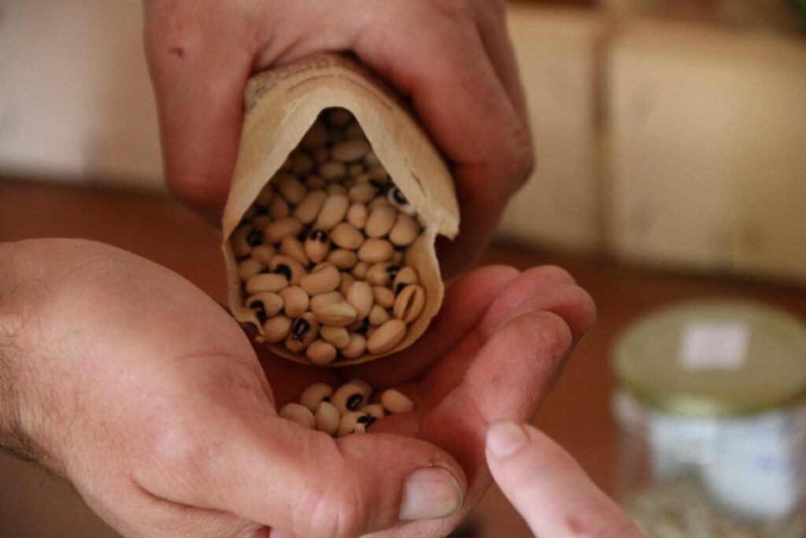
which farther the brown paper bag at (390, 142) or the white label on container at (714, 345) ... The white label on container.
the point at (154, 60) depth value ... 47.5 cm.
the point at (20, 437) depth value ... 38.6 cm.
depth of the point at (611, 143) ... 95.1 cm.
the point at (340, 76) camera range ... 45.2 cm.
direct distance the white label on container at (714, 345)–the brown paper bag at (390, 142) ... 35.3 cm.
